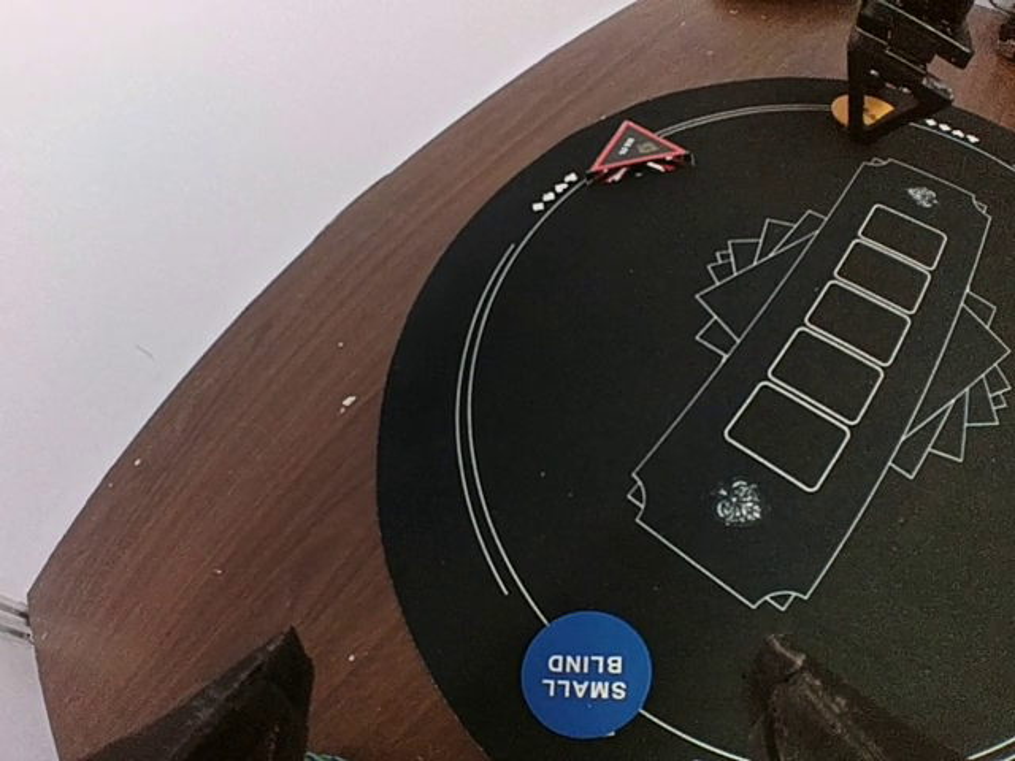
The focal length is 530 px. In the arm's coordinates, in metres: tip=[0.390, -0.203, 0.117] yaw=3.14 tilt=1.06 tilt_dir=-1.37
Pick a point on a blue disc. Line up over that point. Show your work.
Blue disc: at (587, 666)
Going straight down, the gripper lands at: (619, 692)
Offset right in the image ≈ -0.012 m
Offset up in the image ≈ 0.010 m
Image right, in the arm's axes = (cos(yaw), sin(yaw)) = (cos(3.14), sin(3.14)) = (-1.000, 0.002)
Image up, in the arm's axes = (-sin(yaw), cos(yaw)) = (-0.002, -1.000)
Move = offset right · image right + offset up · image up = -0.012 · (-1.000, 0.002) + 0.010 · (-0.002, -1.000) = (0.012, -0.010) m
Target = tip + move = (0.390, -0.203) + (0.012, -0.010) = (0.402, -0.213) m
Distance to move = √(0.012² + (-0.010)²) = 0.016 m
Lined up before moving (within 0.02 m)? 0.016 < 0.02, so yes
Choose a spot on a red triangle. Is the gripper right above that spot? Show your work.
Red triangle: at (619, 154)
Going straight down, the gripper lands at: (619, 692)
Offset right in the image ≈ 0.033 m
Offset up in the image ≈ 0.297 m
Image right, in the arm's axes = (cos(yaw), sin(yaw)) = (cos(3.14), sin(3.14)) = (-1.000, 0.002)
Image up, in the arm's axes = (-sin(yaw), cos(yaw)) = (-0.002, -1.000)
Move = offset right · image right + offset up · image up = 0.033 · (-1.000, 0.002) + 0.297 · (-0.002, -1.000) = (-0.034, -0.297) m
Target = tip + move = (0.390, -0.203) + (-0.034, -0.297) = (0.356, -0.500) m
Distance to move = √((-0.034)² + (-0.297)²) = 0.299 m
Lined up (within 0.02 m)? 0.299 ≥ 0.02, so no
